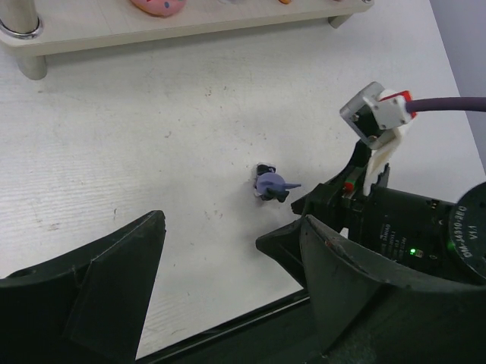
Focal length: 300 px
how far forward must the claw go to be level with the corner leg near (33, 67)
16.5 cm.
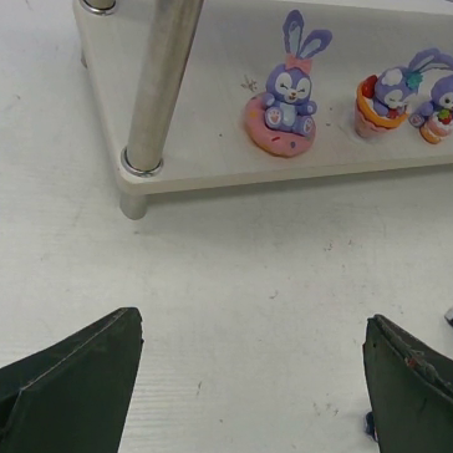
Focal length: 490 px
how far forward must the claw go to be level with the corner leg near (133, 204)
19.8 cm.
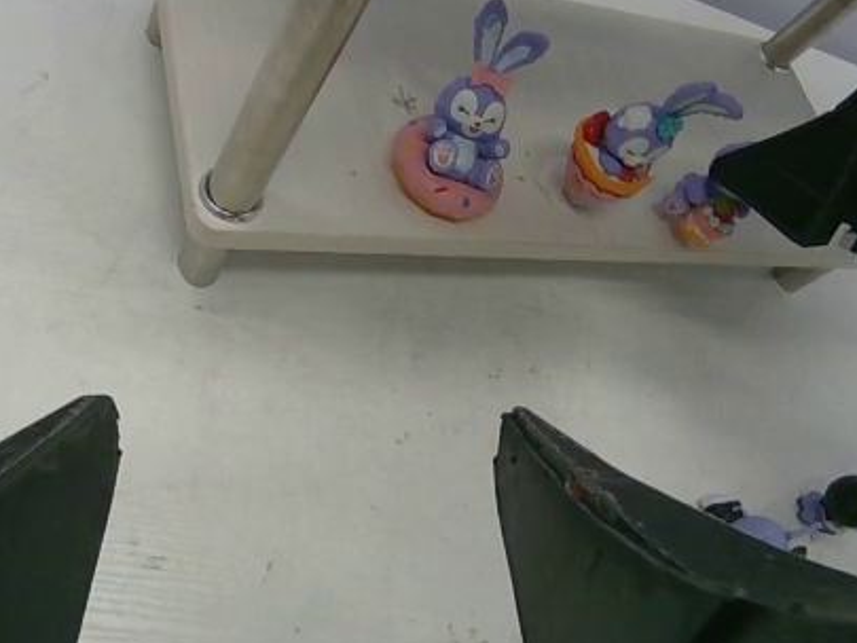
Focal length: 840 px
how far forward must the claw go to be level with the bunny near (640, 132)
25.5 cm.
